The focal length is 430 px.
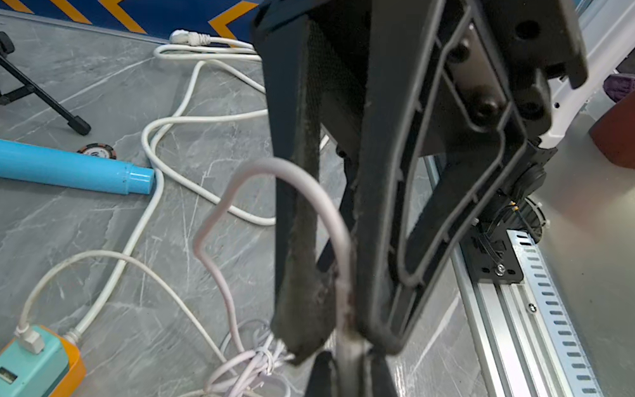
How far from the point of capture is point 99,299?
1.291 ft

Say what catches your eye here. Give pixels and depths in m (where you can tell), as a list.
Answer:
- blue microphone [7, 158]: 0.431 m
- thin white cable [274, 168]
- teal charger [20, 374]: 0.295 m

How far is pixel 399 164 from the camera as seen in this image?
92 mm

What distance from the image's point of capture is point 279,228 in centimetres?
10.7

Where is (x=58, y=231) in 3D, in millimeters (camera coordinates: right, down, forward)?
(-243, 24, 435)

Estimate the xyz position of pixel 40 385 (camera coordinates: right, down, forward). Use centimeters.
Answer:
(-17.6, 10.9, 31.1)

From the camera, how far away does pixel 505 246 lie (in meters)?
0.532

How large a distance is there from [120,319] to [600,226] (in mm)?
623

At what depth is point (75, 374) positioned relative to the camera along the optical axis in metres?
0.357

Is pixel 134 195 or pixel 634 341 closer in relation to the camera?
pixel 134 195

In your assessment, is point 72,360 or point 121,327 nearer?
point 72,360

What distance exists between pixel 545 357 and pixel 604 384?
0.067 metres

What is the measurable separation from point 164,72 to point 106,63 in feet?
0.242

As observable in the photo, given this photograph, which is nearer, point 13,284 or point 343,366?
point 343,366

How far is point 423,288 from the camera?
0.105 m

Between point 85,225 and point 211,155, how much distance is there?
14.6 centimetres

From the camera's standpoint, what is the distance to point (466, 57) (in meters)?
0.106

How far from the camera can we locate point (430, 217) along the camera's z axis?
0.379ft
